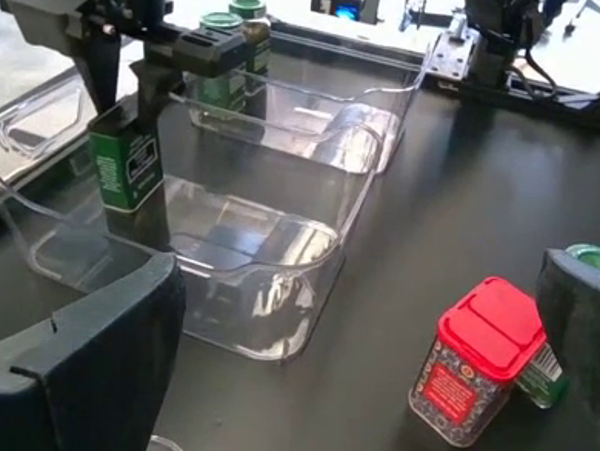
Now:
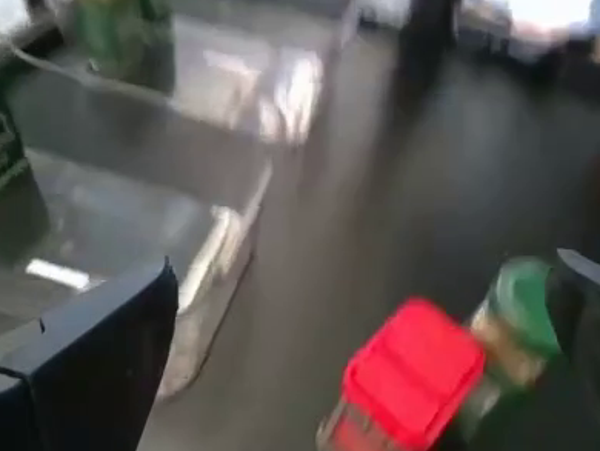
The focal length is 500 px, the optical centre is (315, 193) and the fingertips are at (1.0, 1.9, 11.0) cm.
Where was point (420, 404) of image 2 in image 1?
[503, 348]
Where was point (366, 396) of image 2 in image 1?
[458, 340]
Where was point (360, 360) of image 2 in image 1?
[451, 315]
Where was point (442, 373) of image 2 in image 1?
[518, 329]
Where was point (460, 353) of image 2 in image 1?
[533, 314]
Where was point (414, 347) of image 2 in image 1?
[494, 309]
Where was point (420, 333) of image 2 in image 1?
[499, 299]
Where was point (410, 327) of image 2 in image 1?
[490, 294]
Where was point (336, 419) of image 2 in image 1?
[429, 368]
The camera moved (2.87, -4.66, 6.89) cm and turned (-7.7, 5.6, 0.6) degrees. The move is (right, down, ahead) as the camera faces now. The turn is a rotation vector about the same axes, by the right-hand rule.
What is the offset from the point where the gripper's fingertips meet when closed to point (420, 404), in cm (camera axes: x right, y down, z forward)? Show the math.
In image 1: (503, 348)
Lens distortion: small
Corrected for the turn = (503, 348) rotated by (7.7, -5.6, -0.6) degrees = (445, 272)
Shift in y = 272 - 404 = -132 px
Pixels from centre = 272 - 193 = 79 px
Depth = (focal length * move down - pixels from centre * move ahead) / shift = (500 * (-4.66) - 79 * 6.89) / (-132) = (-2330 - 544.31) / (-132) = -2874.31 / (-132) = 21.8 cm
Right of the camera = (x - centre x) * depth / focal length = (420 - 315) * 21.8 / 500 = 4.6 cm
Down from the camera = (y - centre y) * depth / focal length = (404 - 193) * 21.8 / 500 = 9.2 cm
From the fingertips = (right, down, depth) - fingertips = (4.6, 9.2, 21.8) - (1.0, 1.9, 11.0) = (3.6, 7.3, 10.8) cm
Between the fingers? no
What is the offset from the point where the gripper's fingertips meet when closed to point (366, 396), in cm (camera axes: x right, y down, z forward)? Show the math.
In image 1: (458, 340)
Lens distortion: small
Corrected for the turn = (458, 340) rotated by (7.7, -5.6, -0.6) degrees = (404, 266)
Shift in y = 266 - 396 = -130 px
Pixels from centre = 266 - 193 = 73 px
Depth = (focal length * move down - pixels from centre * move ahead) / shift = (500 * (-4.66) - 73 * 6.89) / (-130) = (-2330 - 502.97) / (-130) = -2832.97 / (-130) = 21.8 cm
Right of the camera = (x - centre x) * depth / focal length = (366 - 315) * 21.8 / 500 = 2.2 cm
Down from the camera = (y - centre y) * depth / focal length = (396 - 193) * 21.8 / 500 = 8.9 cm
From the fingertips = (right, down, depth) - fingertips = (2.2, 8.9, 21.8) - (1.0, 1.9, 11.0) = (1.2, 7.0, 10.8) cm
Between the fingers? no
